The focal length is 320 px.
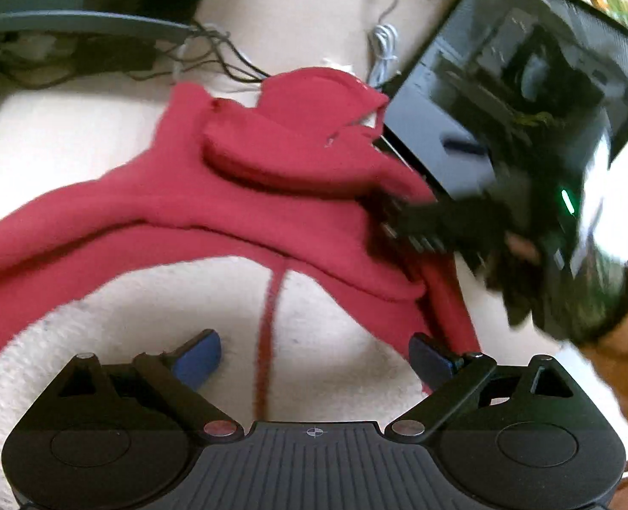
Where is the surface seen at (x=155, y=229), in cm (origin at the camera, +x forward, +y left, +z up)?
(17.1, 9.4, 1.5)

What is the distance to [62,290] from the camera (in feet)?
0.398

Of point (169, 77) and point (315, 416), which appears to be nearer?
point (315, 416)

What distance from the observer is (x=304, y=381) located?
15.8cm

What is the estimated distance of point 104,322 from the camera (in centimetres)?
12.6

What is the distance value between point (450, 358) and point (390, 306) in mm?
115

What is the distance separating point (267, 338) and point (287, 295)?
3.3 centimetres

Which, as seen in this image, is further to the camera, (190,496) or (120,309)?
(120,309)

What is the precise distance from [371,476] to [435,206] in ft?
0.585

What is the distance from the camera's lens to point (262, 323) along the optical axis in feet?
0.562

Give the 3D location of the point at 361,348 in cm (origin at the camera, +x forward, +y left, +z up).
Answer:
(19.0, -3.0, -5.9)

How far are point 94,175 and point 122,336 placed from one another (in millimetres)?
127

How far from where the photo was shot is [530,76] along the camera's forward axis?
0.305 metres

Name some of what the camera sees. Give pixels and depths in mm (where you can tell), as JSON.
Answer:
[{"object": "black glass-sided computer case", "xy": [505, 84]}, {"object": "red hoodie", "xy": [236, 190], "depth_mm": 214}, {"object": "white cord", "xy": [383, 41]}]

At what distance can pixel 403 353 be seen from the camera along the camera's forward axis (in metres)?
0.199

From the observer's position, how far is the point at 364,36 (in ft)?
1.485

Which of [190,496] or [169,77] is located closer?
[190,496]

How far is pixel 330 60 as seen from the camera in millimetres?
474
